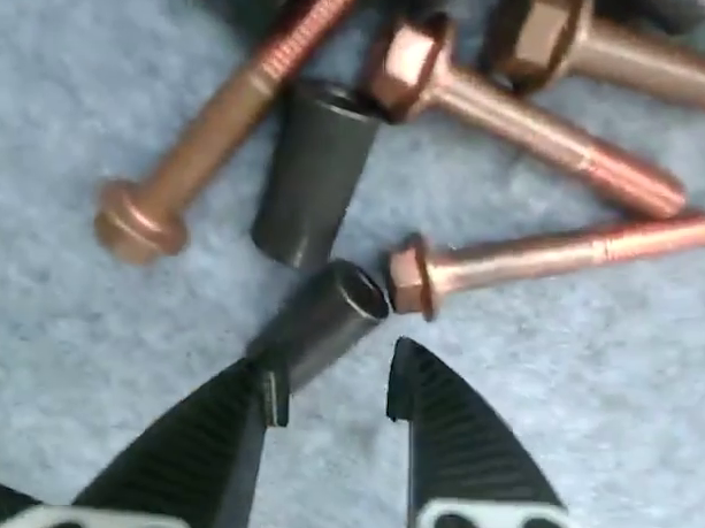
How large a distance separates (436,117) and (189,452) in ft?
0.26

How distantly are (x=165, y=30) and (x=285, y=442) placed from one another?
0.373 feet

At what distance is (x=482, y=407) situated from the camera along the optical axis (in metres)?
0.10

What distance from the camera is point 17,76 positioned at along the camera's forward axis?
101 millimetres

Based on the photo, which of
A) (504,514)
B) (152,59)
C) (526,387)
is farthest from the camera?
(526,387)

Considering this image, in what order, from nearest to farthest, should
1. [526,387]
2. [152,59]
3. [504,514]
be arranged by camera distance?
[504,514] → [152,59] → [526,387]

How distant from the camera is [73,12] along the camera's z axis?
3.76 inches

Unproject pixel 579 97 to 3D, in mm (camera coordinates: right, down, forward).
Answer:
(45, -33, 103)

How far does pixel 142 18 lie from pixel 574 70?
7.8cm

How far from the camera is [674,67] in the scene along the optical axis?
89mm

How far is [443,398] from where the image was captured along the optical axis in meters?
0.11

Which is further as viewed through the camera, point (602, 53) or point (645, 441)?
point (645, 441)

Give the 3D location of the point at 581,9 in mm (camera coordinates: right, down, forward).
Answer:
(36, -41, 83)

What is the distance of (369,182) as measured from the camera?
0.11m

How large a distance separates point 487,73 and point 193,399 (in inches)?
3.36

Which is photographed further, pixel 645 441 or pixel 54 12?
pixel 645 441

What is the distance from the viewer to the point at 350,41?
0.10 metres

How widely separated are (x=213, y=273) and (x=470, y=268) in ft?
0.20

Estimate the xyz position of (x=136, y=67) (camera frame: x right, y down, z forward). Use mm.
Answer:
(-41, -38, 100)

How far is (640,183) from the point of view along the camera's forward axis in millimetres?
104

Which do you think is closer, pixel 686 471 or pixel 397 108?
pixel 397 108

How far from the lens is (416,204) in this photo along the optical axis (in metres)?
0.12

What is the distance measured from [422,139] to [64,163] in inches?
2.97
